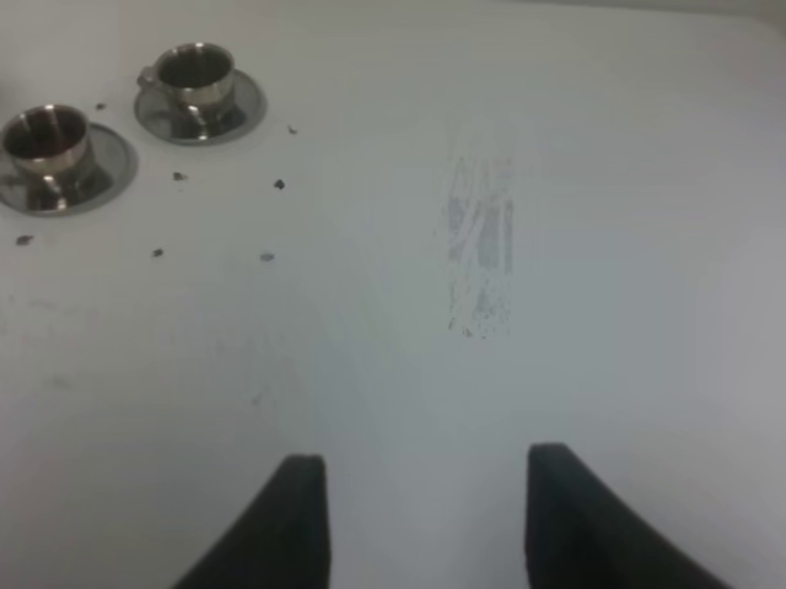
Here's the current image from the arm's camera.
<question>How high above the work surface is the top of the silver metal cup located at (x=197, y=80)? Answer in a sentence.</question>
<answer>Its top is 0.041 m up.</answer>
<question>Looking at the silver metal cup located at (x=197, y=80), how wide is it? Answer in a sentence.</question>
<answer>I'd estimate 0.059 m.</answer>
